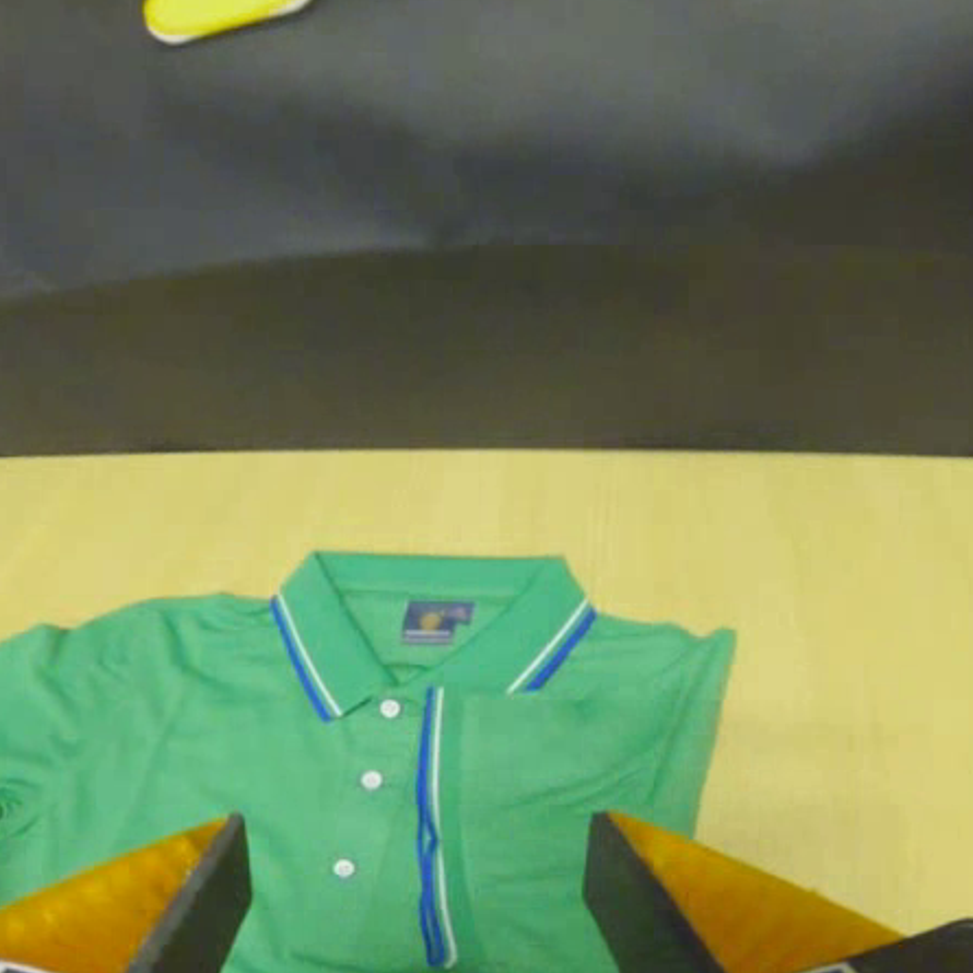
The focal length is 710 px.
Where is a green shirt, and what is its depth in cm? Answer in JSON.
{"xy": [414, 711], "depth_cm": 32.9}
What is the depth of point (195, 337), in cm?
44.8
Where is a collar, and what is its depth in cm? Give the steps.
Pixel: (521, 646)
Edge pixels: (283, 636), (580, 636)
Size in the image = 580 − 283 = 297 px
Physical size ≈ 15.8 cm
Distance = focal length × physical size ÷ size in the image = 710 × 15.8 ÷ 297 = 37.8 cm
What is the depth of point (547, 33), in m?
0.25
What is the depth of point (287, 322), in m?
0.43
